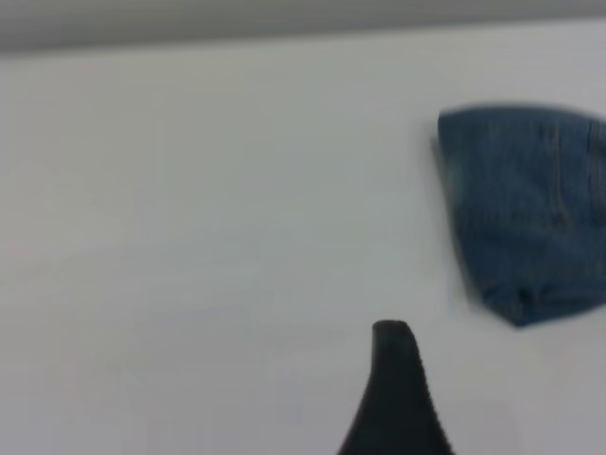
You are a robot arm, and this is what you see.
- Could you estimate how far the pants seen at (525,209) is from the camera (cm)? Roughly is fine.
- 56 cm
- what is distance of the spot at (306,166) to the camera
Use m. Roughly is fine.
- 0.63 m
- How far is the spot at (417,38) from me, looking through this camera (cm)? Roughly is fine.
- 76 cm
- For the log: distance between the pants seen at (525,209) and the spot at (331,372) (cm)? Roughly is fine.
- 24 cm
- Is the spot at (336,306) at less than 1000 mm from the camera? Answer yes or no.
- yes
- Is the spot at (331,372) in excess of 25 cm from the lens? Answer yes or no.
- yes
